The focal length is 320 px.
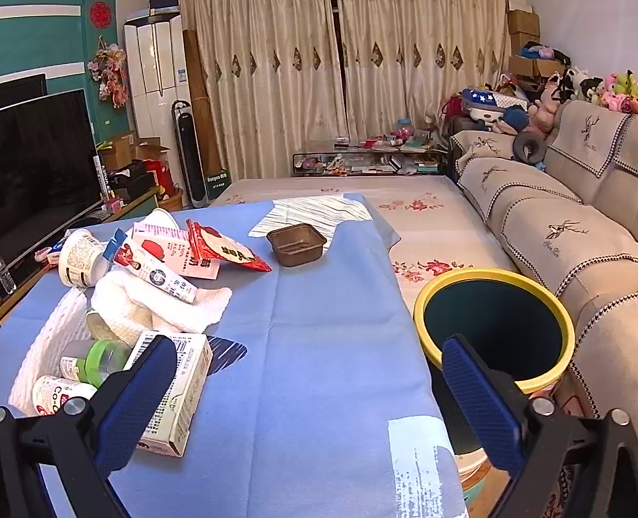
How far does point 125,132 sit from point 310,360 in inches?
110.03

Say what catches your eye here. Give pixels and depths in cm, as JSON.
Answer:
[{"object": "table", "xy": [311, 325], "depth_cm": 33.1}]

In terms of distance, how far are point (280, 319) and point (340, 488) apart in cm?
19.3

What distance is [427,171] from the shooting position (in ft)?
7.83

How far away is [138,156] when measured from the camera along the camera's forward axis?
6.697 ft

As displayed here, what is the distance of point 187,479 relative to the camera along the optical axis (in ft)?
0.61

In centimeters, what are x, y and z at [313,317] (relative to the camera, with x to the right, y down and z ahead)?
(-0.5, 6.2, 34.1)

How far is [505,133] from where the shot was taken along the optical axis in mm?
1829

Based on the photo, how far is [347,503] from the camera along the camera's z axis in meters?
0.17

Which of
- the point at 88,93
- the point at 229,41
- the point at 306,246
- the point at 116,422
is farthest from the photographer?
the point at 229,41

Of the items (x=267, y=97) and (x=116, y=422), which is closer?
(x=116, y=422)

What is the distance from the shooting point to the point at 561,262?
0.85m

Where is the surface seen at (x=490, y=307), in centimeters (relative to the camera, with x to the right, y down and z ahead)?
(27.7, 8.0, 46.4)

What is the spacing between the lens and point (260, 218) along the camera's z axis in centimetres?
54.0

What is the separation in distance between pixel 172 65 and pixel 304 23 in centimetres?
118.7

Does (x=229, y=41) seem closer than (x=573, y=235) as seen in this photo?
No

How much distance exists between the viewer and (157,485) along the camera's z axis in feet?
0.58

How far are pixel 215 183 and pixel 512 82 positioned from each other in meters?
2.71
